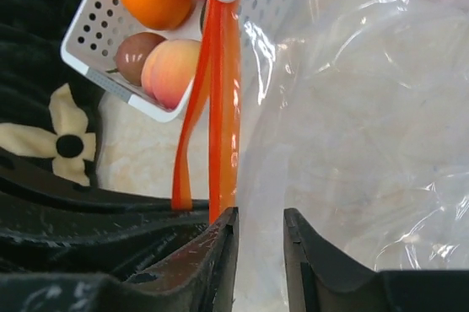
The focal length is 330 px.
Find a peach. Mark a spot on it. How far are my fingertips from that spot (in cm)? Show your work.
Where the fingertips would meet: at (261, 213), depth: about 14.9 cm
Peach: at (173, 67), depth: about 29.8 cm
Ahead = object depth - fingertip depth = 29.8 - 14.9 = 14.9 cm
Right of the fingertips: about -8.4 cm
Down from the fingertips: about -11.2 cm
Straight-line distance = sqrt(ahead^2 + right^2 + down^2) = sqrt(14.9^2 + (-8.4)^2 + (-11.2)^2) = 20.4 cm
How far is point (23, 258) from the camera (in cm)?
12.1
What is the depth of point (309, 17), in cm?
33.6
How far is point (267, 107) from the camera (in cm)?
34.0
